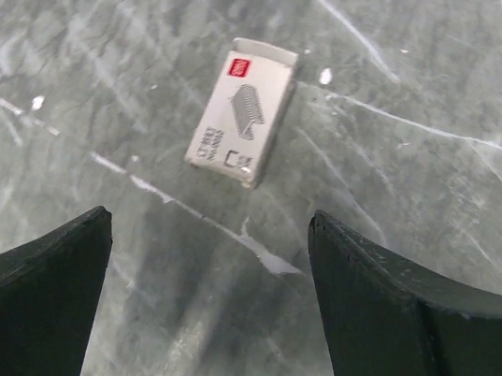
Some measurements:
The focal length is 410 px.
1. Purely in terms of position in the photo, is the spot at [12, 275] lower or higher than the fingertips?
lower
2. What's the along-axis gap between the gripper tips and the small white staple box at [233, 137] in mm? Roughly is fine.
36
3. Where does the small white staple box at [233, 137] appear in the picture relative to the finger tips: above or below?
above
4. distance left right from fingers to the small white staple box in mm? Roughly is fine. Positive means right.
+9
